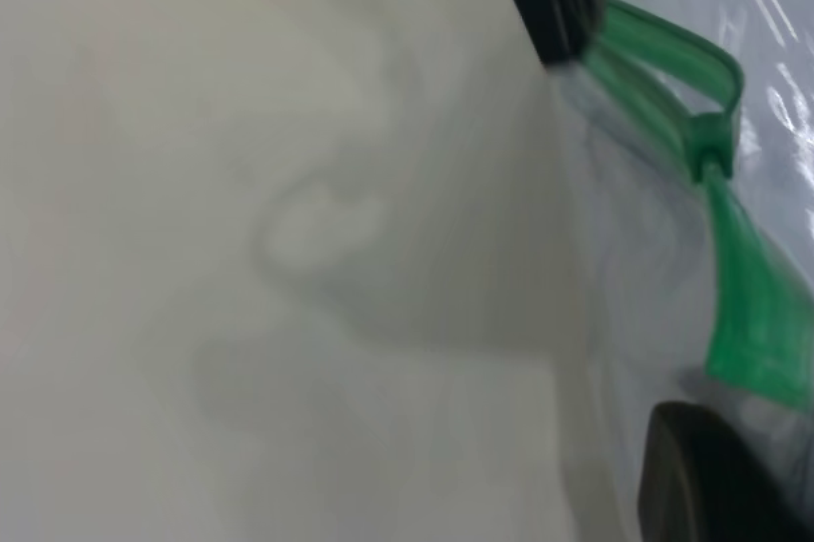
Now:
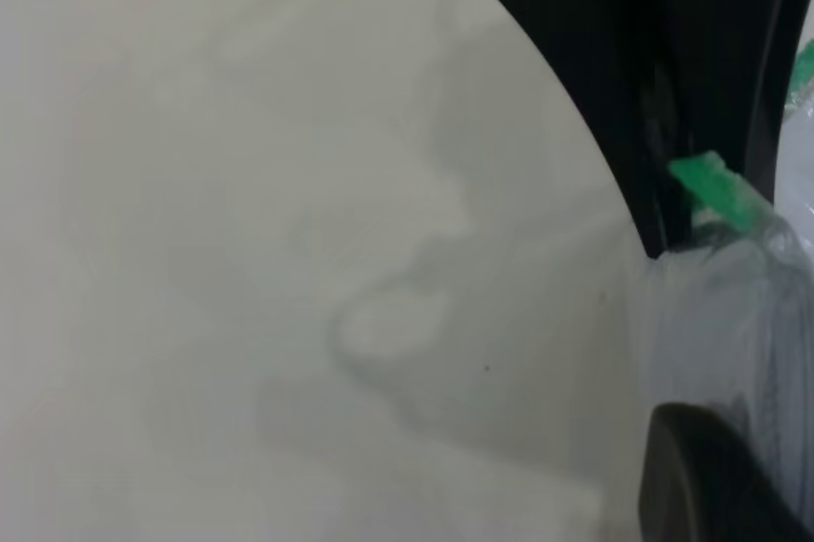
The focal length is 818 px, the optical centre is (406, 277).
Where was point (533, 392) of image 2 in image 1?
[400, 328]
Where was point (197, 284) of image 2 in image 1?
[13, 223]
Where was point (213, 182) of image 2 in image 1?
[29, 102]
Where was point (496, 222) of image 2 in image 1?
[356, 137]
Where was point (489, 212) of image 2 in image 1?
[349, 125]
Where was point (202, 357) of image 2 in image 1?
[22, 309]
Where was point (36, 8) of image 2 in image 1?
out of view
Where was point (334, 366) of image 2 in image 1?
[175, 310]
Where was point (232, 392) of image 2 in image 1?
[58, 348]
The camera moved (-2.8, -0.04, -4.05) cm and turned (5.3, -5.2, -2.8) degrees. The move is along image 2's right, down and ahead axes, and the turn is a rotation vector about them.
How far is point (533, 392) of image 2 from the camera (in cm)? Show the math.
Match in image 1: (400, 328)
Lens distortion: small
Without the rotation = (400, 328) rotated by (-5.3, 5.2, 2.8) degrees = (470, 406)
Parallax in x = 470 − 533 = -63 px
Pixels from centre = 470 − 406 = 64 px
Depth = (focal length × move right − pixels from centre × move ahead) / parallax = (818 × (-2.8) − 64 × (-4.05)) / (-63) = (-2290.4 − (-259.2)) / (-63) = -2031.2 / (-63) = 32.2 cm
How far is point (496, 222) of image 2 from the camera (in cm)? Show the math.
Match in image 1: (356, 137)
Lens distortion: small
Without the rotation = (356, 137) rotated by (-5.3, 5.2, 2.8) degrees = (435, 214)
Parallax in x = 435 − 496 = -61 px
Pixels from centre = 435 − 406 = 29 px
Depth = (focal length × move right − pixels from centre × move ahead) / parallax = (818 × (-2.8) − 29 × (-4.05)) / (-61) = (-2290.4 − (-117.45)) / (-61) = -2172.95 / (-61) = 35.6 cm
